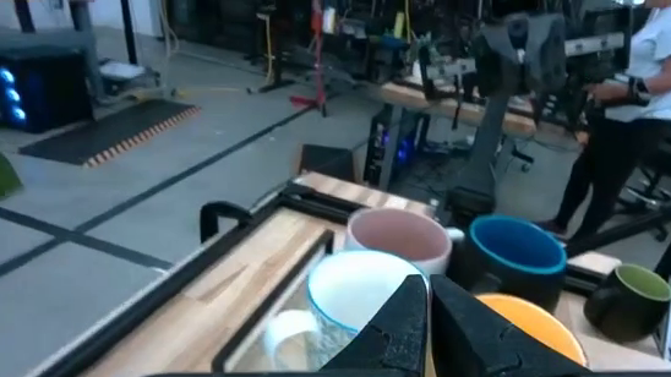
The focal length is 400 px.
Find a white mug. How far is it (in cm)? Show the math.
Location: (355, 279)
Edges: (270, 363), (386, 253)
Size in pixels = sqrt((386 - 270)**2 + (363 - 253)**2) = 160 px
Actual size ~ 11.0 cm
Distance = focal length * actual size / size in pixels = 400 * 11.0 / 160 = 27.5 cm
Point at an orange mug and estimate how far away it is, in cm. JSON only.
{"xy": [527, 316], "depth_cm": 27.8}
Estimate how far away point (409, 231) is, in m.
0.388
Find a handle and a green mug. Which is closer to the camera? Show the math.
Handle: pixel (295, 322), depth ~ 24.5 cm
Green mug: pixel (627, 304), depth ~ 66.8 cm
Comparison: 24.5 < 66.8
Answer: handle
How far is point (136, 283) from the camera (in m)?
1.980
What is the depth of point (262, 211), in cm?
82.2
